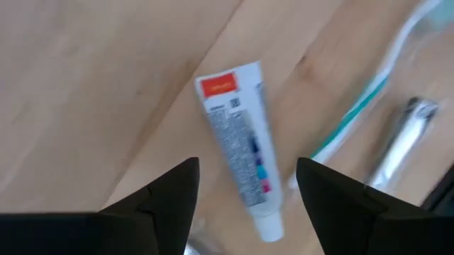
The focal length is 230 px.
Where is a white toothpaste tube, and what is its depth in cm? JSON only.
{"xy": [237, 156], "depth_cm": 12.5}
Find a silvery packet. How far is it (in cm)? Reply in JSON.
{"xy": [404, 131], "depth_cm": 14.3}
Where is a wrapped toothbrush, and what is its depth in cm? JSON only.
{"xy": [355, 106], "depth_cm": 14.3}
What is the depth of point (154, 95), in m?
0.12
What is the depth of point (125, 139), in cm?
12.6
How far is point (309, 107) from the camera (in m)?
0.14
